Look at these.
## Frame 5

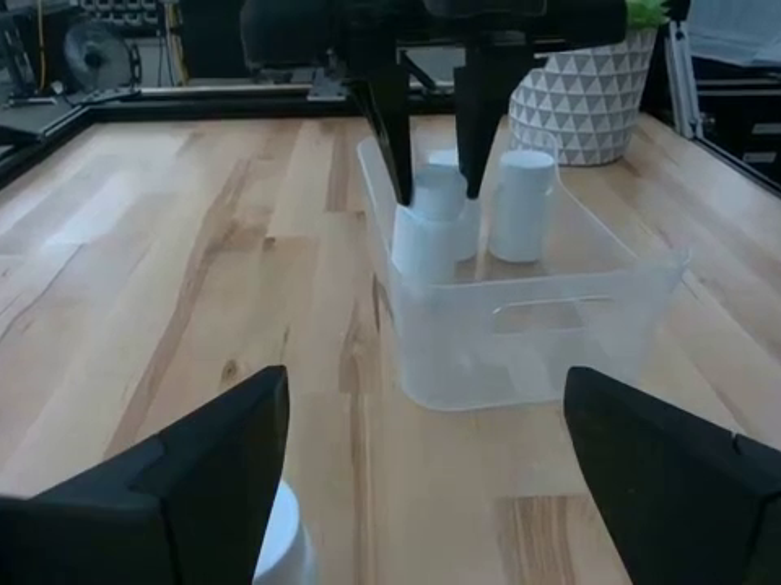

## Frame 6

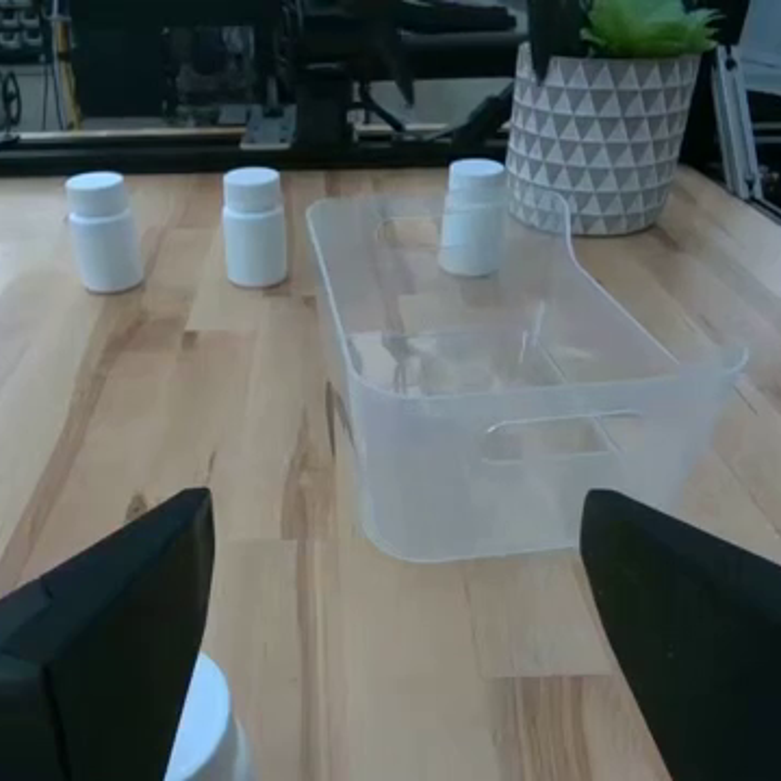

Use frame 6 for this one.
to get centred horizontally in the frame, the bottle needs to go right.
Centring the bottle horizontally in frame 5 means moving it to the left.
